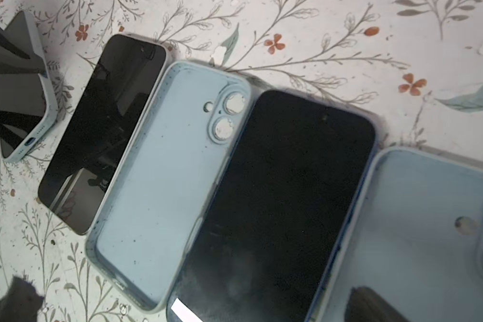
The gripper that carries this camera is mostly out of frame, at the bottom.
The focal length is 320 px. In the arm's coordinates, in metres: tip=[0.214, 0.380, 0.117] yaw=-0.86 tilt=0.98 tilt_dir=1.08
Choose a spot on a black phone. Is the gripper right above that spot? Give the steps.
Black phone: at (259, 257)
Where the gripper would land: (273, 292)
Offset right in the picture ≈ -0.005 m
Offset up in the picture ≈ 0.016 m
Picture right, in the arm's axes = (cos(yaw), sin(yaw)) = (cos(-0.86), sin(-0.86)) = (0.652, -0.758)
Picture up, in the arm's axes = (-sin(yaw), cos(yaw)) = (0.758, 0.652)
Move = offset right · picture right + offset up · picture up = -0.005 · (0.652, -0.758) + 0.016 · (0.758, 0.652) = (0.009, 0.014) m
Target = tip + move = (0.214, 0.380) + (0.009, 0.014) = (0.223, 0.394) m
Distance to move = √(0.009² + 0.014²) = 0.017 m
Lined up (within 0.02 m)? 0.017 < 0.02, so yes
